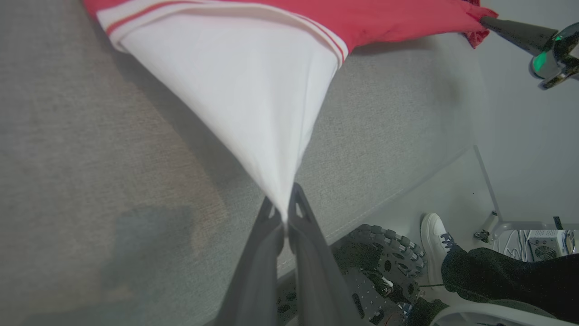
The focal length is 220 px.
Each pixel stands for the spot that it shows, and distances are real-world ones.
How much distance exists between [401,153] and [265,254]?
0.25 metres

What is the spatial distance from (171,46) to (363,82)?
0.616ft

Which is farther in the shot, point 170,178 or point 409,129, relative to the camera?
point 409,129

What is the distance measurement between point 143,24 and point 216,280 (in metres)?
0.15

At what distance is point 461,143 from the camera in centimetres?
38.2

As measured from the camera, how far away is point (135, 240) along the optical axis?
0.381ft

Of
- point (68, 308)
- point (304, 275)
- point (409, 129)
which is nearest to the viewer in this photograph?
point (304, 275)

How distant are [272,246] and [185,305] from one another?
9.9cm

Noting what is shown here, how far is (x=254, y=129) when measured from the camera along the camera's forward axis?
106 millimetres

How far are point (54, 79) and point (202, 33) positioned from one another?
75mm

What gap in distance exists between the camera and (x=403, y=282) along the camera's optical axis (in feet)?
1.96

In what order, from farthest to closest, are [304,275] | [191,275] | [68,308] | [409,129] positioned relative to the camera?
[409,129] → [191,275] → [68,308] → [304,275]

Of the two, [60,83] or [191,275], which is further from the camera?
[191,275]

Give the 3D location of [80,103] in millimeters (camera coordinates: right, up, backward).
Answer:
(-103, 28, -107)

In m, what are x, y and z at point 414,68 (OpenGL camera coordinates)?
(0.175, 0.125, -0.307)

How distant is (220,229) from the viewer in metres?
0.14

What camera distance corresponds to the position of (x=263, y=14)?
5.56 inches

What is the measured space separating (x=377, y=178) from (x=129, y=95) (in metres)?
0.23

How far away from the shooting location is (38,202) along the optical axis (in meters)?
0.10

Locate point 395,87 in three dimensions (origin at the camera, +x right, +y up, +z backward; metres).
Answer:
(0.129, 0.086, -0.270)

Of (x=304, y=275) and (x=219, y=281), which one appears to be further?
(x=219, y=281)

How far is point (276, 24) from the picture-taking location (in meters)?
0.14

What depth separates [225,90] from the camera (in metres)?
0.11
